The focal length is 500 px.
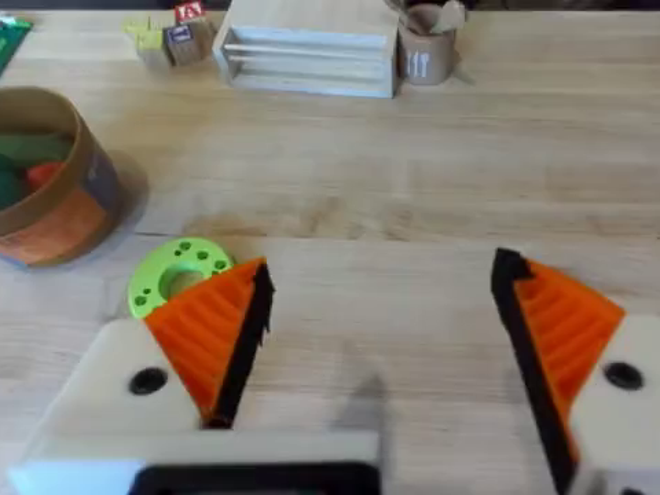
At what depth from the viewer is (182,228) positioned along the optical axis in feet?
1.600

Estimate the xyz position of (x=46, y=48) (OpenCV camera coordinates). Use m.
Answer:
(-0.341, -0.240, 0.632)

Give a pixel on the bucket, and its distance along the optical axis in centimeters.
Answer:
(15, 173), 42.9 centimeters

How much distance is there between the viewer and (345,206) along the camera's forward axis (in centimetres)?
48.1

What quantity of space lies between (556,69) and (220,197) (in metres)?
0.389

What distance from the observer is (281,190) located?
49.7cm

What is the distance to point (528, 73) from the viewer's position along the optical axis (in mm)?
539

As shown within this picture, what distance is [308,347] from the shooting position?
0.419 metres

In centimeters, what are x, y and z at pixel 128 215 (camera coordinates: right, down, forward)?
(-19.3, -3.1, 50.2)

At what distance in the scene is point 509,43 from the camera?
1.850 feet

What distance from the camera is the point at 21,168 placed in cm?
45.6

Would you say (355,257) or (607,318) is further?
(355,257)

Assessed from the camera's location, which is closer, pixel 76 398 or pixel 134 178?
pixel 76 398

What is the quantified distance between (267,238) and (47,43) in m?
0.406

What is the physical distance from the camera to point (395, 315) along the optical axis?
42.4cm

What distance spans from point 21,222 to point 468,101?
0.425 meters

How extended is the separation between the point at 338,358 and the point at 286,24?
0.352 metres

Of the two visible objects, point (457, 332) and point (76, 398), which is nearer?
point (76, 398)
